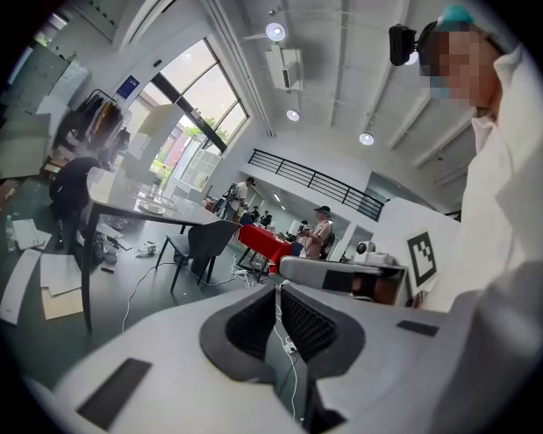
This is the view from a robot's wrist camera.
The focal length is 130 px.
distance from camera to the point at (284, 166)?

around 553.4 centimeters

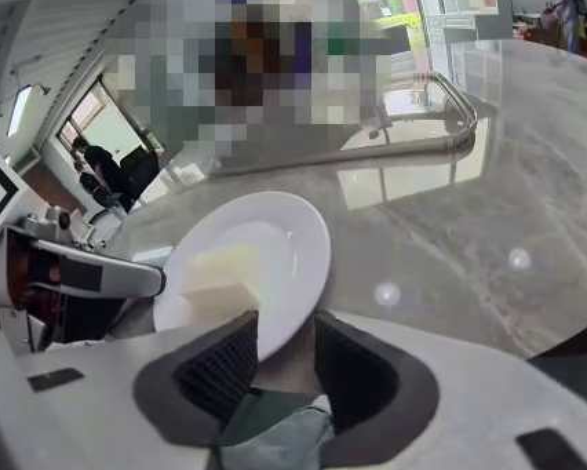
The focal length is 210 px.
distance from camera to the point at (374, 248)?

around 13.4 centimeters

